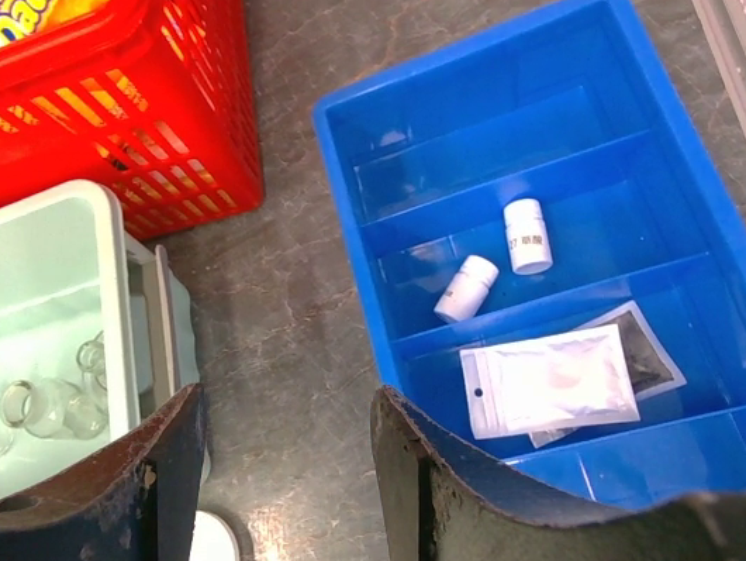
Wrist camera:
[request] If you covered the left half of this photo with your hand, would most of the white vial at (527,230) still be visible?
[reply] Yes
[request] Is the pixel column number of the blue tray at (555,109) higher than that of the image's centre column?
[reply] Yes
